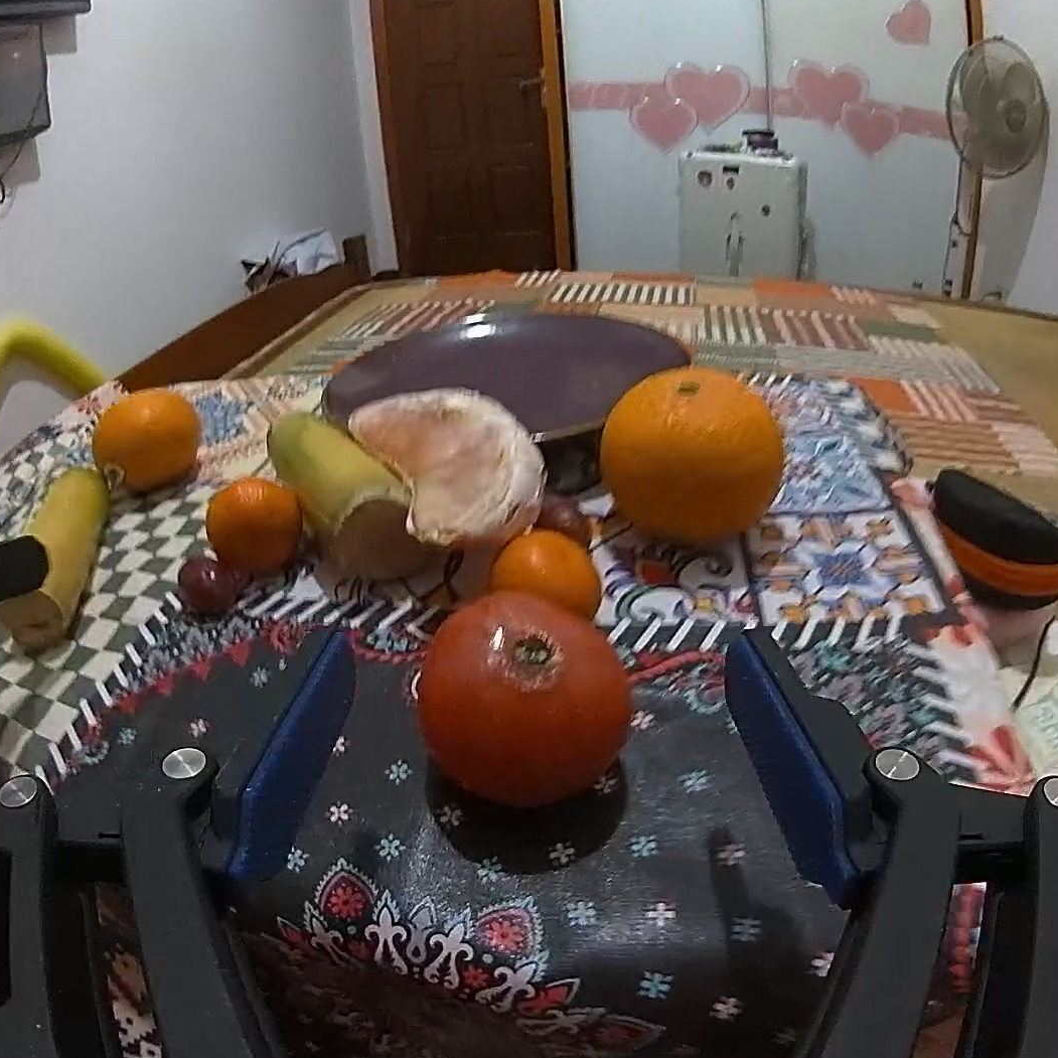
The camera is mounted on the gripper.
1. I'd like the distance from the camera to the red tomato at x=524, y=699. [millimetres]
116 mm
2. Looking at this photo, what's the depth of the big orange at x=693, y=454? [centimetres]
19.4 cm
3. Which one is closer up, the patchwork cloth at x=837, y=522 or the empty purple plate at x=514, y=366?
The patchwork cloth
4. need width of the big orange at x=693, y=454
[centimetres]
6.4 cm
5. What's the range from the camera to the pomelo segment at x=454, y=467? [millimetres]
198 mm
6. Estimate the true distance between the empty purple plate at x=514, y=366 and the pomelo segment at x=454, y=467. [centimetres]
17.5 cm
